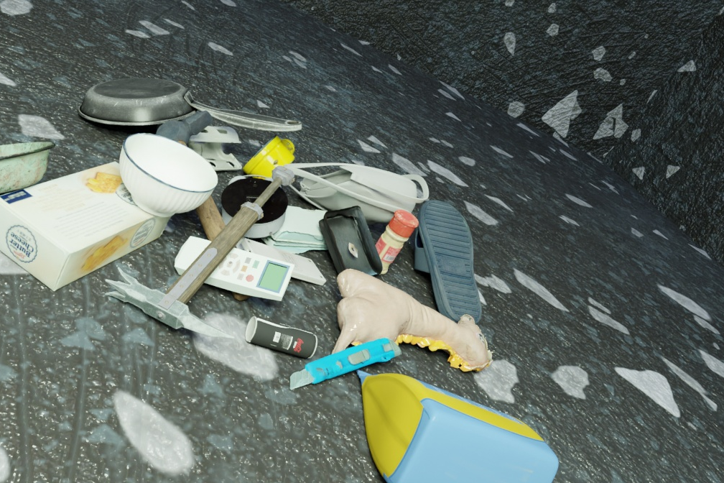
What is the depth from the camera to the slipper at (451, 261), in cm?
111.9
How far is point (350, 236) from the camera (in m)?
0.998
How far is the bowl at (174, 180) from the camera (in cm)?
78.8
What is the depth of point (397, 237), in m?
1.028
